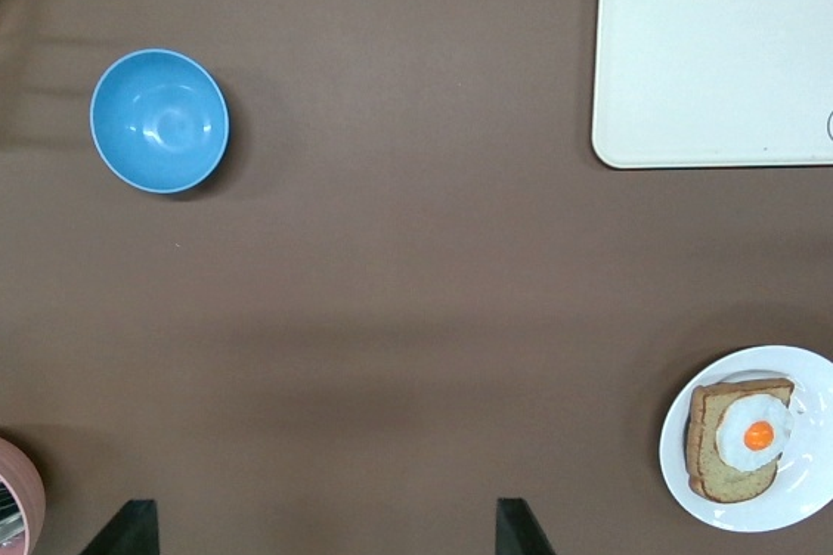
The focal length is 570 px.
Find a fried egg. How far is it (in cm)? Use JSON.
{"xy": [755, 427], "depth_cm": 61.1}
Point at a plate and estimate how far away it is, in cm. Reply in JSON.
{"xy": [801, 490], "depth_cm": 64.4}
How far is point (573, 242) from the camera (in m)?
0.613
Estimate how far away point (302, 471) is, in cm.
66.9
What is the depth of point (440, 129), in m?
0.593
